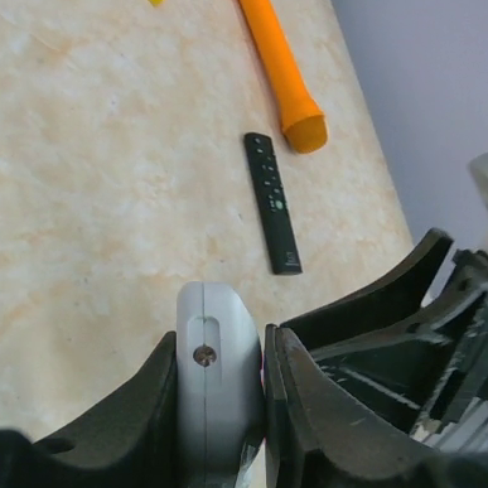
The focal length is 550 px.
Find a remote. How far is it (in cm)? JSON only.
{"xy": [280, 242], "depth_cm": 54.7}
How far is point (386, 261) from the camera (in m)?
0.729
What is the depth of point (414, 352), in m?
0.283
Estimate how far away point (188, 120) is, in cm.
51.6
